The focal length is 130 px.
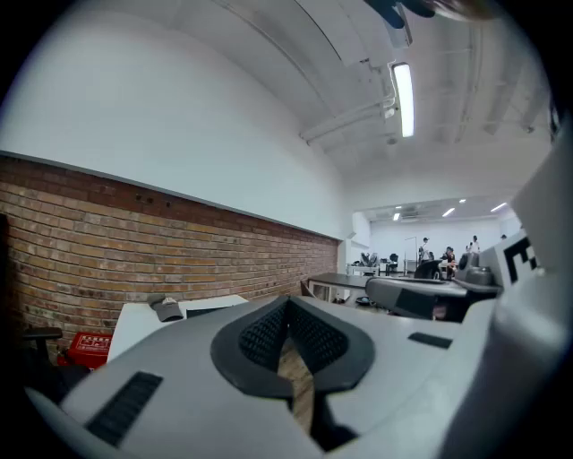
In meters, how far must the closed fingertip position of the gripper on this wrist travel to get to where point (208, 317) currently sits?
0.071

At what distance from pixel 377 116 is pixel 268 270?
7.841 ft

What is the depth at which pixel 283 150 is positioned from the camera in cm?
144.4

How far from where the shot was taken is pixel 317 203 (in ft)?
6.561

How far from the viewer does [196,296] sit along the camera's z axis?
78.4cm

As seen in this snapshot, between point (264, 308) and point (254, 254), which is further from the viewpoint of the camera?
point (254, 254)

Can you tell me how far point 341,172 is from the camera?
127.78 inches

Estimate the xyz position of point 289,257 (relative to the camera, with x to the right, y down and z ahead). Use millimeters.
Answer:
(36, 344, 1615)

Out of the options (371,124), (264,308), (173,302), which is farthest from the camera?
(371,124)

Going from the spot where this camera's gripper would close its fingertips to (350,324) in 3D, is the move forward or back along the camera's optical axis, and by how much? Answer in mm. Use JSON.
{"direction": "back", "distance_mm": 51}

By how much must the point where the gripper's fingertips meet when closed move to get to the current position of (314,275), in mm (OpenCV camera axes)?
(440, 686, 1961)

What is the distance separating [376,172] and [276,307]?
3734 millimetres

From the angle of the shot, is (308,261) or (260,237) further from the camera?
(308,261)

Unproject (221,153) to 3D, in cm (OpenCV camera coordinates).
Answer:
(-48.0, -55.9, 86.5)

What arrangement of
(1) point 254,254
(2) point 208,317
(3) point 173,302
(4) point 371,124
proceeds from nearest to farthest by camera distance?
(2) point 208,317, (3) point 173,302, (1) point 254,254, (4) point 371,124

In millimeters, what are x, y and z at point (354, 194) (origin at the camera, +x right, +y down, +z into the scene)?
(1649, -844, 3050)

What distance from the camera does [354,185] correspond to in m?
3.067

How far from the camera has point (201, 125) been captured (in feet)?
2.400

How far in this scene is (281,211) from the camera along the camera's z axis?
135.3cm

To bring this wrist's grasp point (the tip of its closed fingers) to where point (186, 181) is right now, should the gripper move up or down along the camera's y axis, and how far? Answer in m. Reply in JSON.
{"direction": "up", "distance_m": 0.344}

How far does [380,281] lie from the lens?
118 mm

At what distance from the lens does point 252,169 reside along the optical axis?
1.093 metres

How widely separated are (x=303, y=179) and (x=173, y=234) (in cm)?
154.9

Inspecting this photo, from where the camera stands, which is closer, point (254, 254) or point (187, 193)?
point (187, 193)

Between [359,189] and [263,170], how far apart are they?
8.885 ft

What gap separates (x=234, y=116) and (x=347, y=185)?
9.888ft

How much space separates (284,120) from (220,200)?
1464mm
